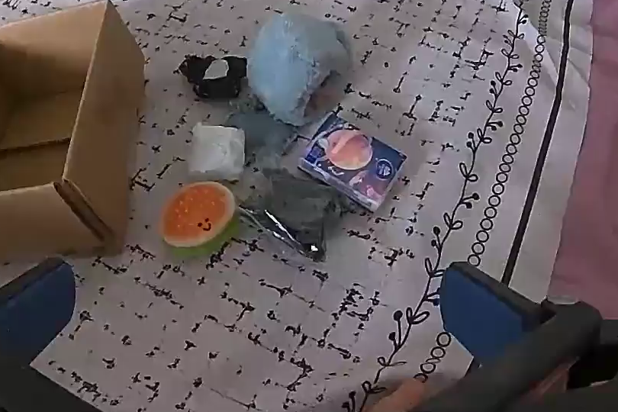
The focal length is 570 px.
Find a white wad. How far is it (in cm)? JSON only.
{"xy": [217, 150], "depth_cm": 42.3}
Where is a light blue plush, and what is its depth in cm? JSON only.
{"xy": [297, 66], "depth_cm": 42.6}
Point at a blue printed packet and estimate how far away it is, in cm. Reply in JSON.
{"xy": [354, 169], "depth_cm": 42.0}
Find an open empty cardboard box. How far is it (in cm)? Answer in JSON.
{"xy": [33, 150], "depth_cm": 49.2}
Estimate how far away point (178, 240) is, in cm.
38.8
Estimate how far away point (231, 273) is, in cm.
39.5
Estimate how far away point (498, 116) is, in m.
0.46
